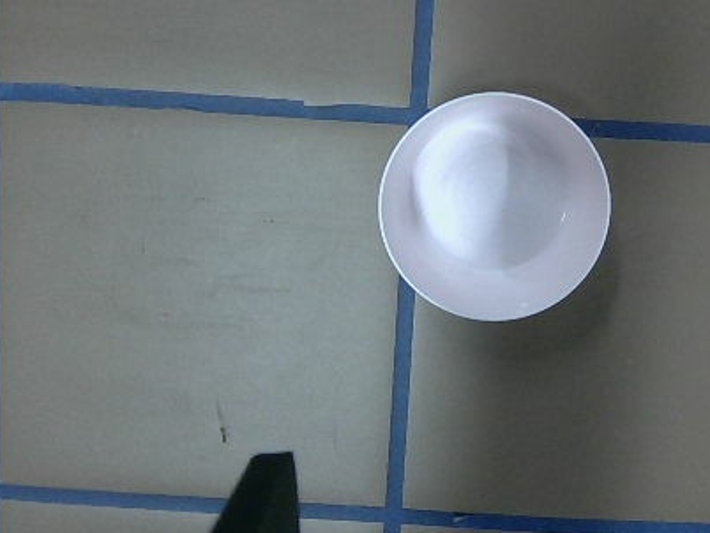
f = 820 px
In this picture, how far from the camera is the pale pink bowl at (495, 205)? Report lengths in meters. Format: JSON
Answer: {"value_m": 0.463}
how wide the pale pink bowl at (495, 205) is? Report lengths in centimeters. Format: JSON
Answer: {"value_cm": 12.1}
